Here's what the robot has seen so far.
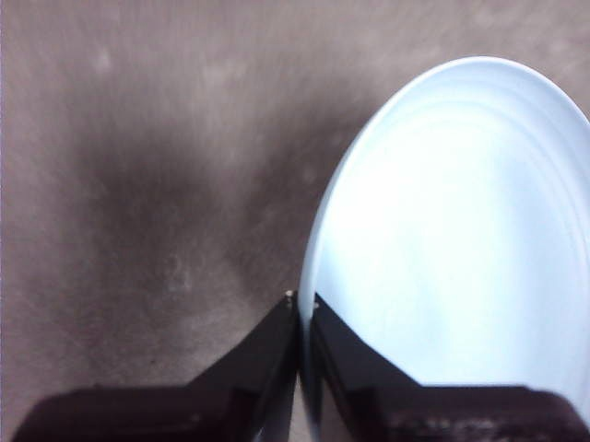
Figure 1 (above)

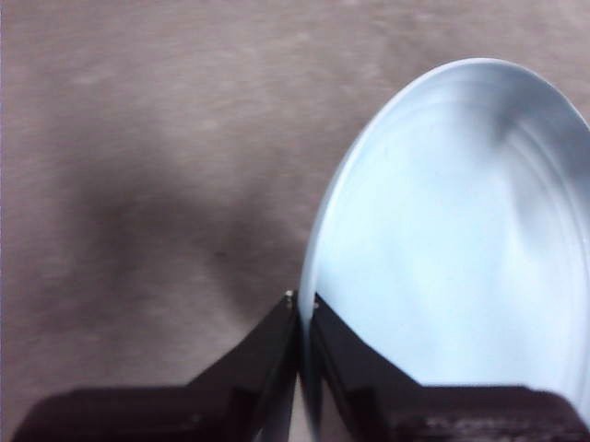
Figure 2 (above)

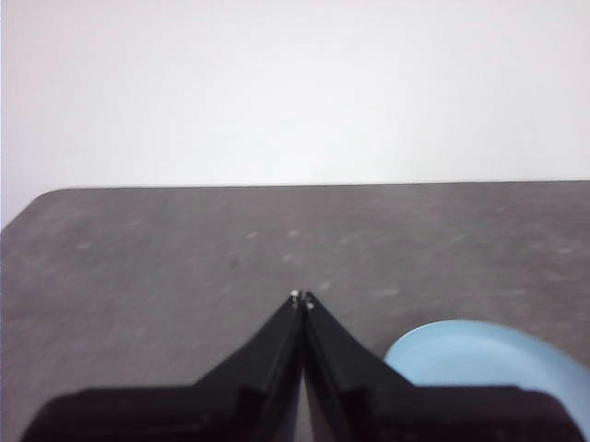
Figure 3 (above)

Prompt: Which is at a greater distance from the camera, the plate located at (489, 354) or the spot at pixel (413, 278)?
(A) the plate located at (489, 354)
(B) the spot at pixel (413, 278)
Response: (B)

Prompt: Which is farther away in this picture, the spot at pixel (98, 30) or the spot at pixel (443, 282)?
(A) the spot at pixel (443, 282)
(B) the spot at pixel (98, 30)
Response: (B)

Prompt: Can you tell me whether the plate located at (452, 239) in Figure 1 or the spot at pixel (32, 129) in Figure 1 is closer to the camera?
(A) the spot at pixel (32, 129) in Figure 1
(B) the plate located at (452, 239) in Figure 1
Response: (B)

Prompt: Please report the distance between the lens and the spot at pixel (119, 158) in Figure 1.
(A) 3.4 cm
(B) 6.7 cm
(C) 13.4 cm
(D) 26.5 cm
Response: (D)

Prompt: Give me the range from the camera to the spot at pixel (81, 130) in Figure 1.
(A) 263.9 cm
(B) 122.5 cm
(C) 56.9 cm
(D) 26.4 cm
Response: (D)

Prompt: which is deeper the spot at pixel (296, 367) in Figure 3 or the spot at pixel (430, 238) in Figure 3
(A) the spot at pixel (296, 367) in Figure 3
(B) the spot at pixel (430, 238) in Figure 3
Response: (B)

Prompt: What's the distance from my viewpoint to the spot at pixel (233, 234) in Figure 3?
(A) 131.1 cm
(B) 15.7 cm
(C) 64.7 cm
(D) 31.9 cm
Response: (C)

